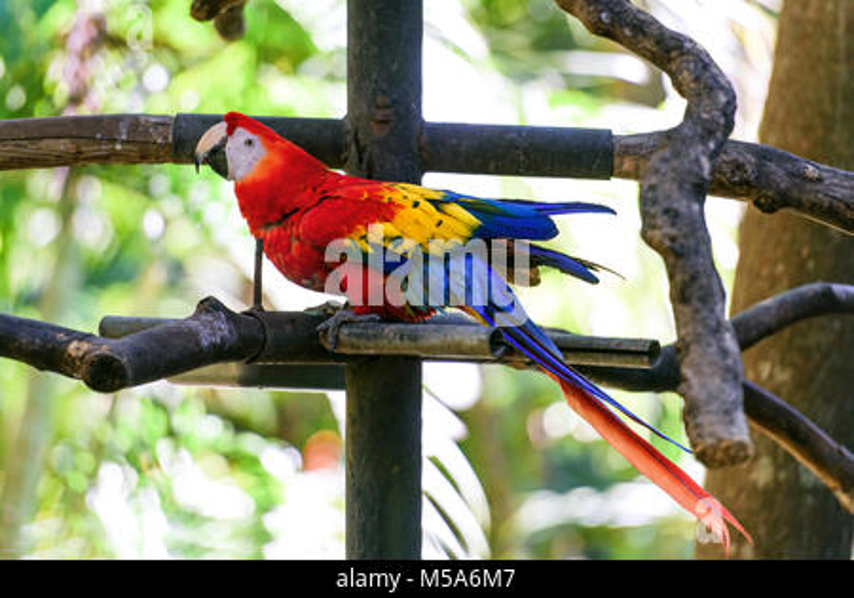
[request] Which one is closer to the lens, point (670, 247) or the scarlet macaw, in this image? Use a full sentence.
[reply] Of point (670, 247) and the scarlet macaw, the one in front from the camera's view is point (670, 247).
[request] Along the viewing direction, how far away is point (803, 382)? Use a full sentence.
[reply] The photo places point (803, 382) at a depth of 2.78 metres.
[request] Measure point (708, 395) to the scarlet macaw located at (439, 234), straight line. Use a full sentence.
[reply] Between point (708, 395) and the scarlet macaw located at (439, 234), the distance is 0.56 metres.
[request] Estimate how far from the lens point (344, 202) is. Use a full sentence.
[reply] Point (344, 202) appears at a camera distance of 2.06 metres.
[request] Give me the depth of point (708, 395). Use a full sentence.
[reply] In camera coordinates, point (708, 395) has a depth of 1.53 metres.
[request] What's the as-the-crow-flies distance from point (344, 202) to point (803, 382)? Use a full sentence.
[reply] Taking depth into account, point (344, 202) and point (803, 382) are 1.05 metres apart.
